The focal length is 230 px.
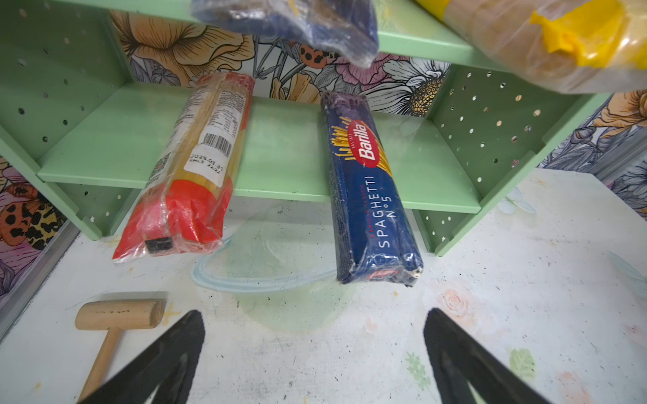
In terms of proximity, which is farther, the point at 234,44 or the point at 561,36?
the point at 234,44

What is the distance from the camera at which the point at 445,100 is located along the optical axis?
0.370 m

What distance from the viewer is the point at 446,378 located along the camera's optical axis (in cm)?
8.3

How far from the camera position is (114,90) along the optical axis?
32.2 cm

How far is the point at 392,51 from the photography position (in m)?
0.152

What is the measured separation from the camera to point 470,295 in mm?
341

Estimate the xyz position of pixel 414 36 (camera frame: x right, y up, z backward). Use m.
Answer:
(0.065, 0.097, -0.149)

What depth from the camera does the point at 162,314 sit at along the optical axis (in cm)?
27.0

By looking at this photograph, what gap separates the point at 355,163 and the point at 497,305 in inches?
12.33

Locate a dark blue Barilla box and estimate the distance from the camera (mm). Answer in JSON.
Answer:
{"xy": [367, 189], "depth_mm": 207}

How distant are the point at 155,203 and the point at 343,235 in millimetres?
147

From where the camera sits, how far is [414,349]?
0.282m

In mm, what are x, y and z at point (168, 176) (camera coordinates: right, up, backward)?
(-119, 14, -185)

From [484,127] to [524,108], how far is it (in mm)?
51

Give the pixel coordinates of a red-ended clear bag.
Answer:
(195, 167)

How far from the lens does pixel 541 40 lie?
106 millimetres

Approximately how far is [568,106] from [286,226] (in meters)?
0.345

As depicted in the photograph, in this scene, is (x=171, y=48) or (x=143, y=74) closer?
(x=171, y=48)

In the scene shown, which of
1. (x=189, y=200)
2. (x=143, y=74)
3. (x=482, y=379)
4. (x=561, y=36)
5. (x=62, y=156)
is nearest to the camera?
(x=482, y=379)

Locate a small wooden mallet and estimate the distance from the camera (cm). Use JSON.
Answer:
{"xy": [119, 315], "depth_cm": 24.1}
